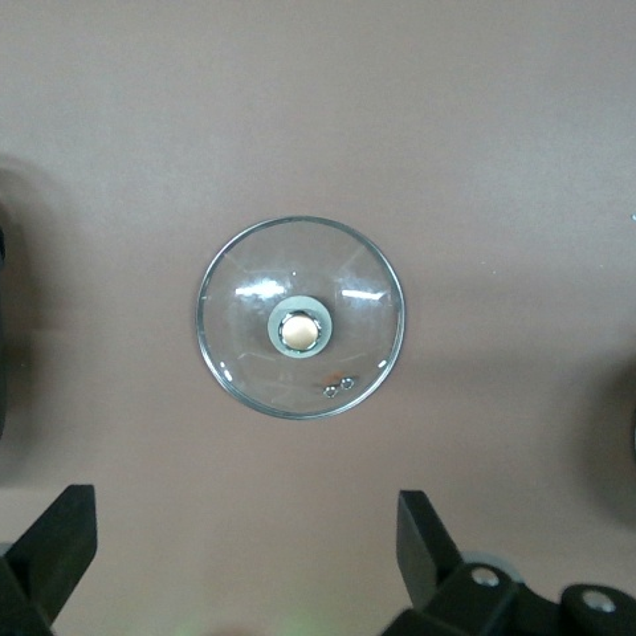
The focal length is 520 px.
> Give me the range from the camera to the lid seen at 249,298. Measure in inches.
It's about 23.3 inches away.
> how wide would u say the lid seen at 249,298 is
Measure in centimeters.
Looks like 24.2 centimeters.
